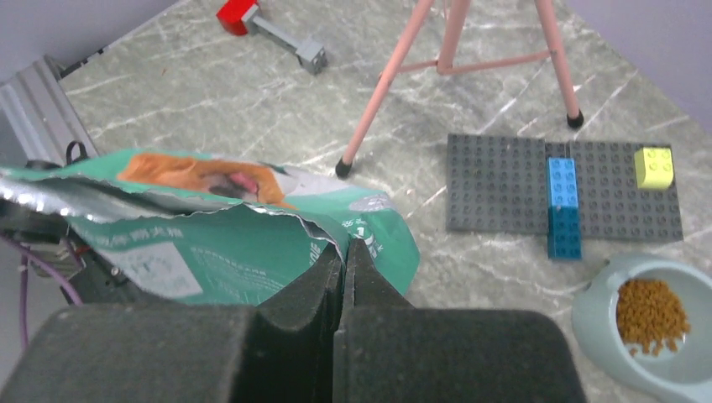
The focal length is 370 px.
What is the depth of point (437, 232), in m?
0.482
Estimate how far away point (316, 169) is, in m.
0.513
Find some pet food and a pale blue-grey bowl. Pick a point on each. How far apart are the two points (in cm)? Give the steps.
Pet food: at (651, 312), depth ≈ 42.7 cm
Pale blue-grey bowl: at (604, 298), depth ≈ 40.9 cm
Difference across the image ≈ 7.1 cm
Depth difference = 42.7 − 40.9 = 1.8 cm
Straight-line distance = √(difference across the image² + depth difference²) = √(7.1² + 1.8²) = 7.3 cm
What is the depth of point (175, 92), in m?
0.554
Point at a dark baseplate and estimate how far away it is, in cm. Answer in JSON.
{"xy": [504, 185], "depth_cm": 46.9}
